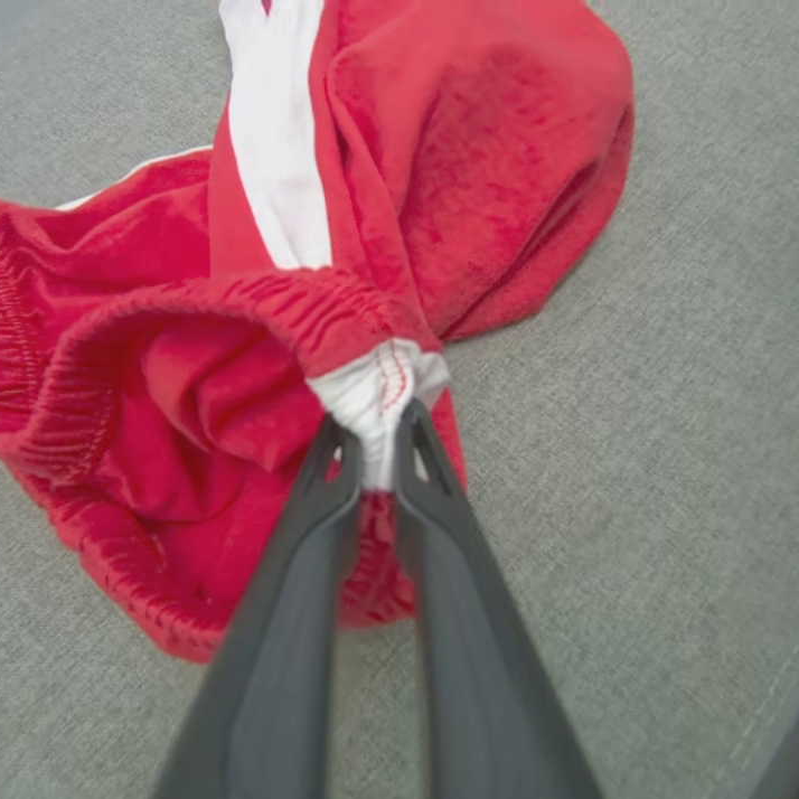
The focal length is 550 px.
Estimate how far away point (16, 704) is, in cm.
13.3
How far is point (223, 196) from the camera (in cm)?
15.0
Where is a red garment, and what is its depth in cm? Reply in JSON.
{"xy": [223, 303], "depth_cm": 9.6}
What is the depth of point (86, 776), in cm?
12.6
